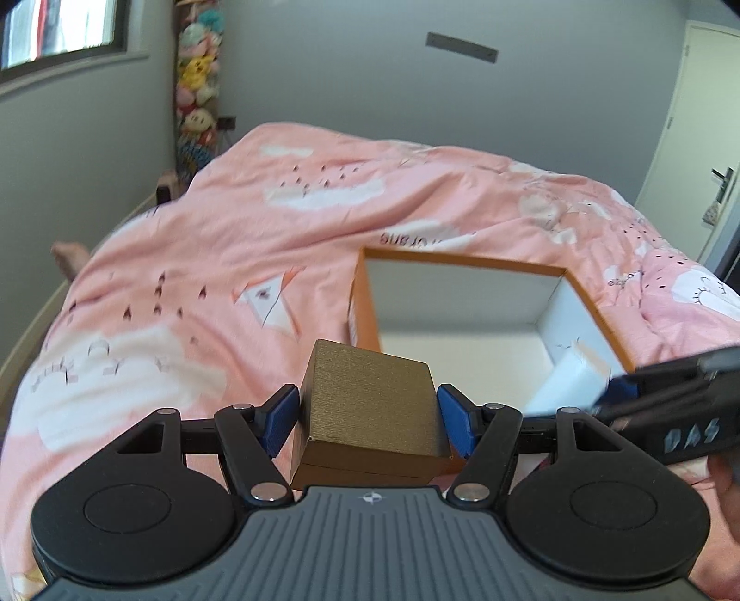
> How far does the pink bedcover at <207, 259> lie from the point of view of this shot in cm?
44.2cm from the camera.
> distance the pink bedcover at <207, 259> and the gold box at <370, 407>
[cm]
Close to 40.5cm.
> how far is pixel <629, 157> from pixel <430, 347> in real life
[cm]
I get 254.7cm.
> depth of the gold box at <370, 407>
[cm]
Approximately 12.5cm.
